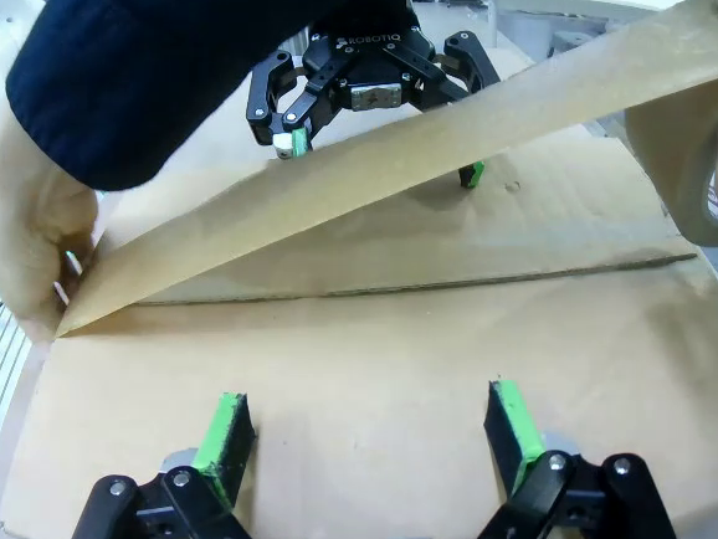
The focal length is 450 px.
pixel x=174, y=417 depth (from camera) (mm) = 162
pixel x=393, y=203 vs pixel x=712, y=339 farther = pixel x=393, y=203
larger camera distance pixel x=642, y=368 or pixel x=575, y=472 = pixel x=642, y=368
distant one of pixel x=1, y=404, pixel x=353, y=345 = pixel x=1, y=404
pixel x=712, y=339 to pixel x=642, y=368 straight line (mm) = 41
